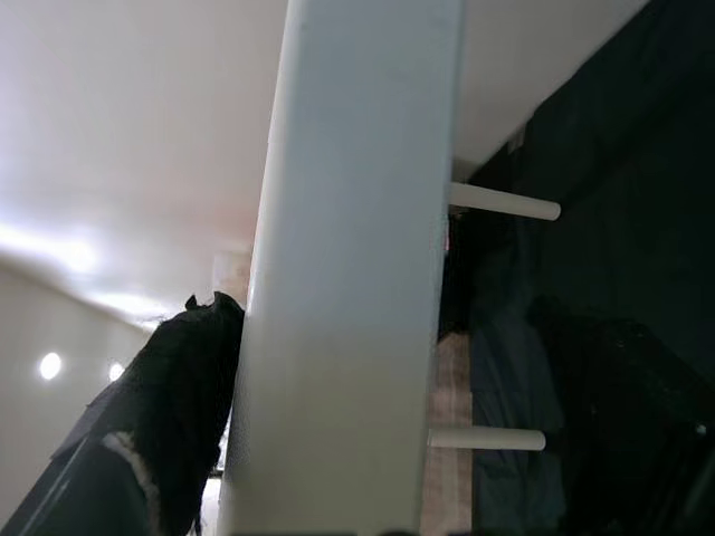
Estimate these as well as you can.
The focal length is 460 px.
Find the distance between pixel x=302, y=507 and the camera. I need it in centimetres.
Answer:
7.4 cm
How far apart are pixel x=302, y=507 and pixel x=273, y=326 in real space, point to point (centimetres)?
Answer:
3.0 cm
Work out how far pixel x=272, y=162 is from pixel x=274, y=307. I need it in centimetres.
Answer:
2.6 cm
Any idea how far pixel x=29, y=145 is from pixel x=181, y=411 (centimetres)?
Answer:
93.6 cm
Tell me how far into the scene pixel x=351, y=170 sits, measured from the camera. I need it in centimetres.
Answer:
8.1 cm
How far does the camera sit from pixel x=274, y=307 (centimetres)?
Answer:
7.7 cm
